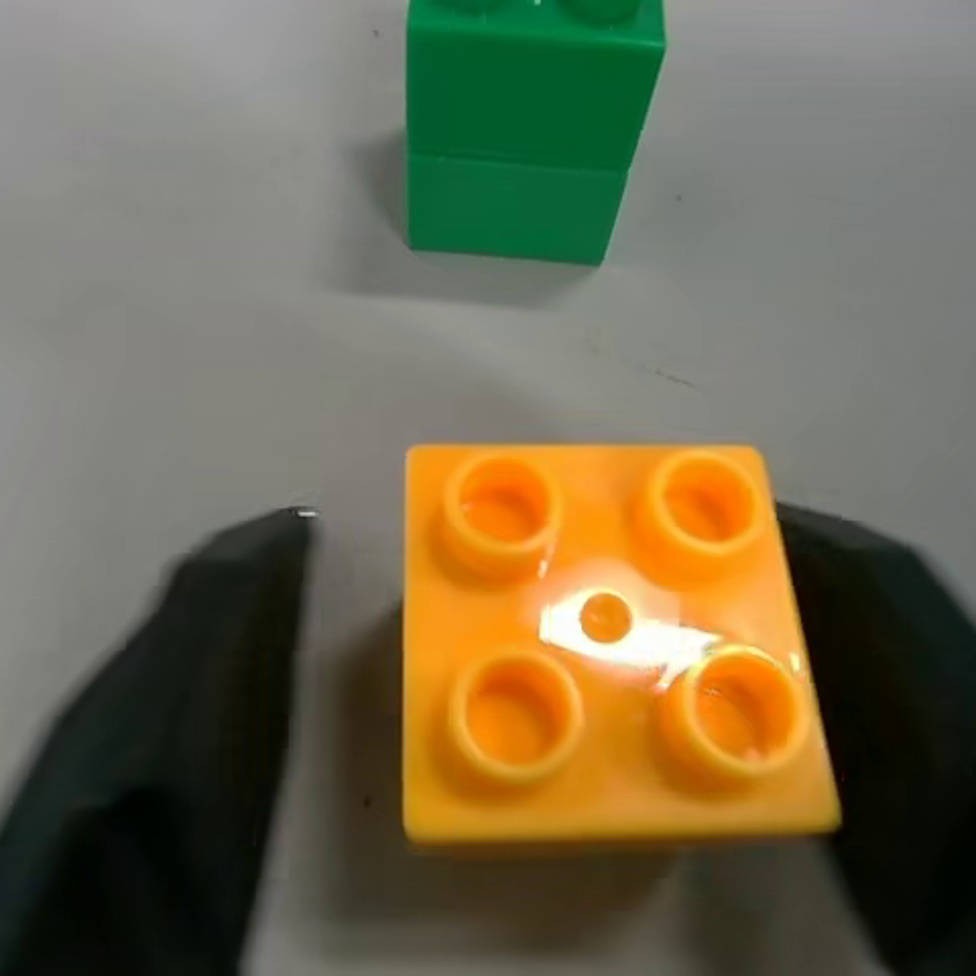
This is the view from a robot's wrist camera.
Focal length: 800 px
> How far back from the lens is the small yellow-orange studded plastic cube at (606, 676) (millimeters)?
73
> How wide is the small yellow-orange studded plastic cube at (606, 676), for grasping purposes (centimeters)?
3.7
